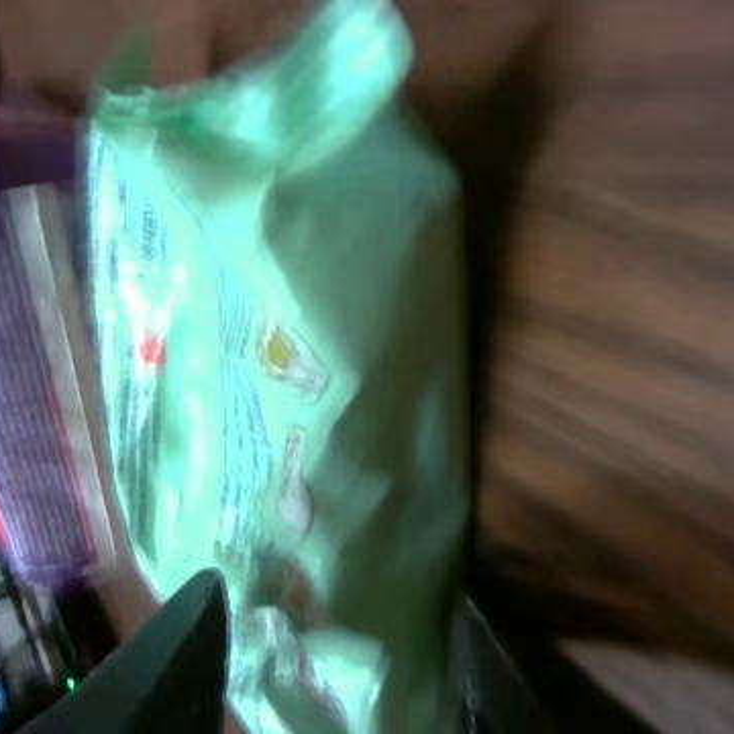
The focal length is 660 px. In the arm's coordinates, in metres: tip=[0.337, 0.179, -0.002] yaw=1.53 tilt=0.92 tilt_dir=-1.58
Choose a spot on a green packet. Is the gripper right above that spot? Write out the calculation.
Green packet: pixel (276, 274)
Going straight down, the gripper lands at: (339, 607)
Error right in the picture ~ -0.002 m
Error up in the picture ~ 0.051 m
Picture right, in the arm's axes = (cos(yaw), sin(yaw)) = (cos(1.53), sin(1.53)) = (0.041, 0.999)
Picture up, in the arm's axes = (-sin(yaw), cos(yaw)) = (-0.999, 0.041)
Move = error right * picture right + error up * picture up = -0.002 * (0.041, 0.999) + 0.051 * (-0.999, 0.041) = (-0.051, 0.000) m
New position = tip + move = (0.337, 0.179) + (-0.051, 0.000) = (0.286, 0.179) m
Length of the move = sqrt((-0.051)**2 + 0.000**2) = 0.051 m
Lined up (within 0.02 m)? 0.051 >= 0.02, so no
